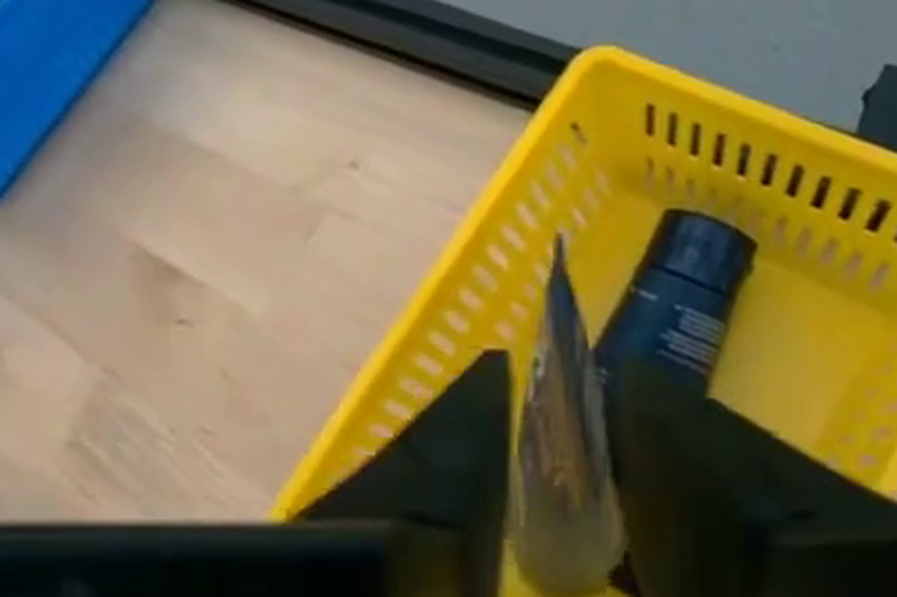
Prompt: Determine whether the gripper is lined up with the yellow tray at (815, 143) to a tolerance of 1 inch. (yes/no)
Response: no

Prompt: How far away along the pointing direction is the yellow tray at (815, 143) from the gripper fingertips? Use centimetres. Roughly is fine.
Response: about 7 centimetres

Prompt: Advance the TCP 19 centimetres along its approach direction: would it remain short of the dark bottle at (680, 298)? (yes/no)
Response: no

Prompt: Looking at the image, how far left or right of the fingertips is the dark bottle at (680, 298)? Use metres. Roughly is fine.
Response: right 0.04 metres

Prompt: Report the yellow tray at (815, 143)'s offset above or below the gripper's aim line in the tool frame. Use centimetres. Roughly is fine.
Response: up 2 centimetres

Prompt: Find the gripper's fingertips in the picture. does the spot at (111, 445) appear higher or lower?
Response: lower

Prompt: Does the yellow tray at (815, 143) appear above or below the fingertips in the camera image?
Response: above

